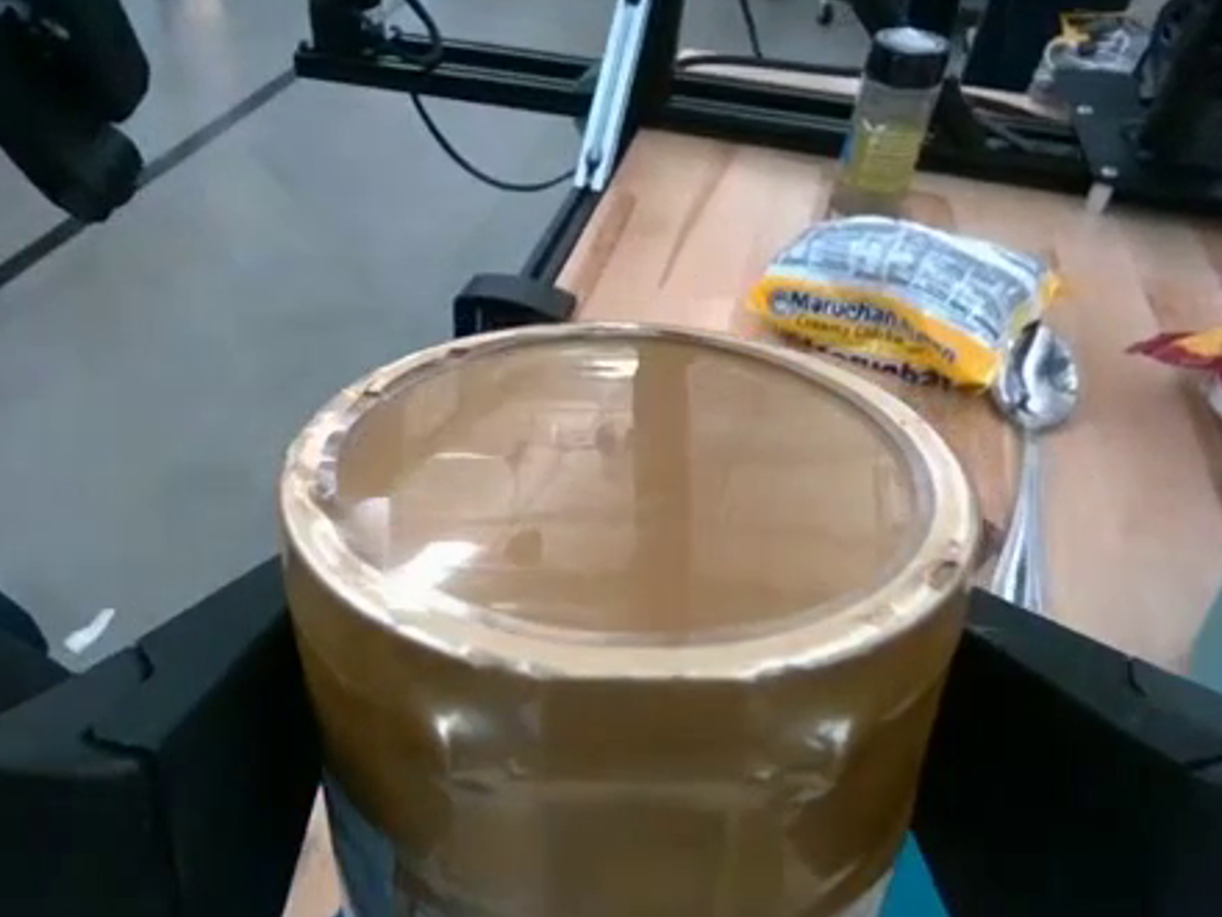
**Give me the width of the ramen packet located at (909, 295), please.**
7.4 centimeters

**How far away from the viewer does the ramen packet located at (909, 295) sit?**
43.1 centimeters

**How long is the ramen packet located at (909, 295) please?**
12.0 centimeters

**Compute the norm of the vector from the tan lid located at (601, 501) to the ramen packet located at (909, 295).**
39.1 centimeters

